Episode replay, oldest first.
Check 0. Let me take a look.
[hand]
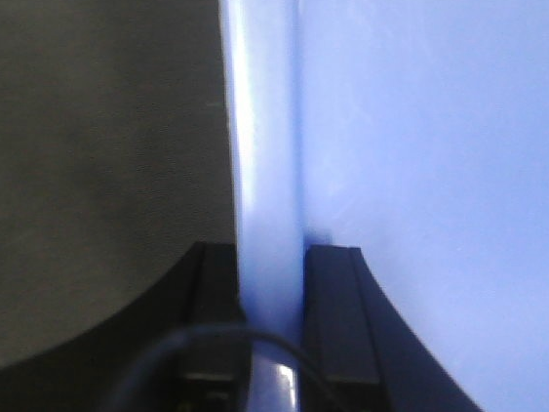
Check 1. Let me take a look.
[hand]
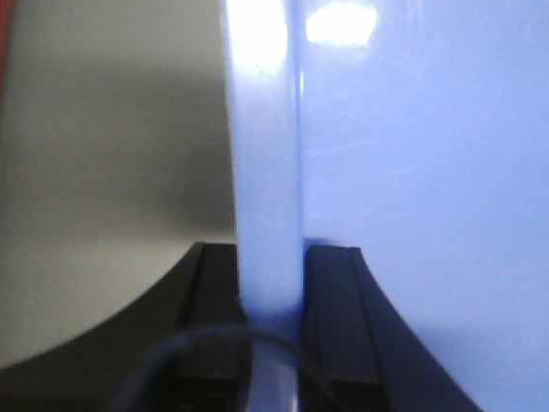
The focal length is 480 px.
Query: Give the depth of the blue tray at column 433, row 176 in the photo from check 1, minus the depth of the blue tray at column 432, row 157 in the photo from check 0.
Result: 21 millimeters
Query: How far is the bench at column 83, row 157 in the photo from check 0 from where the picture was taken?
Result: 310 millimeters
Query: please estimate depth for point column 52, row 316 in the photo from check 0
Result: 307 millimeters
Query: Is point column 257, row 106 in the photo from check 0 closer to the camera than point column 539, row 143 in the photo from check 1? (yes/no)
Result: yes
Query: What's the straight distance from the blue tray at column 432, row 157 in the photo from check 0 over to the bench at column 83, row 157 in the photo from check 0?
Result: 246 millimeters
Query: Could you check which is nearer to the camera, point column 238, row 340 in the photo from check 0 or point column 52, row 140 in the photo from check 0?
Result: point column 238, row 340 in the photo from check 0
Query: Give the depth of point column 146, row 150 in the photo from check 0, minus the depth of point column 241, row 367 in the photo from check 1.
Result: 232 millimeters
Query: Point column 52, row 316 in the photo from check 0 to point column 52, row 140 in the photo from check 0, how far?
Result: 112 millimeters
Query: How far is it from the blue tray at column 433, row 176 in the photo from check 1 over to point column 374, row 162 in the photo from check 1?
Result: 20 millimeters
